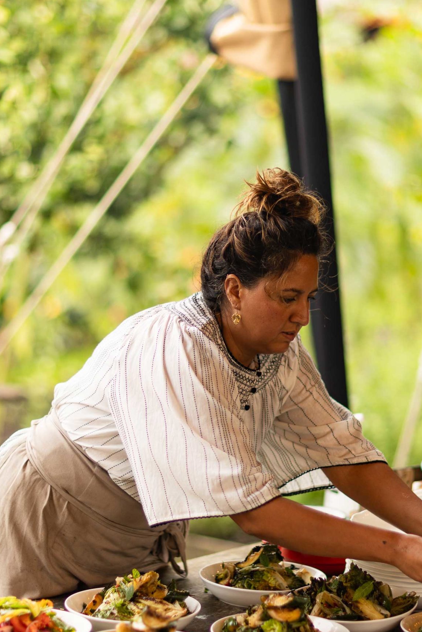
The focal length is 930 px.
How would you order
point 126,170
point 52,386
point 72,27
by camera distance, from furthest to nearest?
point 52,386
point 72,27
point 126,170

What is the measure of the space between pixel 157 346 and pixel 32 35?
4.17m

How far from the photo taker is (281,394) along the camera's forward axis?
211 cm

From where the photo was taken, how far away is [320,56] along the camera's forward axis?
9.16ft

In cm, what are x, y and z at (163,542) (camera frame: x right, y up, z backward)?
(-11, -52, -213)

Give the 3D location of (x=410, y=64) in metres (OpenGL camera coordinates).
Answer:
(1.64, 2.06, -7.64)

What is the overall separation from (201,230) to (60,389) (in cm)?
553

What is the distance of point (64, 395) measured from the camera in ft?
6.79

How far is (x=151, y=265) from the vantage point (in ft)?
23.8

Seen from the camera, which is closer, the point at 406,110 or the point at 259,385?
the point at 259,385

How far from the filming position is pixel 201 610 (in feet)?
6.06

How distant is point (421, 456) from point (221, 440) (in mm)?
5329

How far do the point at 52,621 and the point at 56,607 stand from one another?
11.9 inches

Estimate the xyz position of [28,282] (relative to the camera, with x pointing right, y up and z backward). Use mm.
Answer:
(-1356, 246, -6970)

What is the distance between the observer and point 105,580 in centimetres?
205

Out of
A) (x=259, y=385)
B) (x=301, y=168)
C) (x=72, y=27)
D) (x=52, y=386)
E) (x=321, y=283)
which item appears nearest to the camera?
(x=259, y=385)

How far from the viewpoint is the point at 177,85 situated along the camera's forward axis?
6212mm

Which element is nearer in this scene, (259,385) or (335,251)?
(259,385)

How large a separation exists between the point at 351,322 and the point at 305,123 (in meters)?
5.36

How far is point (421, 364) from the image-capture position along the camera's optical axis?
186 inches

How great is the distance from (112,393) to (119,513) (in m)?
0.33

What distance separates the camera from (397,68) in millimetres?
7620

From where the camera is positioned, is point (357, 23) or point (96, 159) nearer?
point (96, 159)
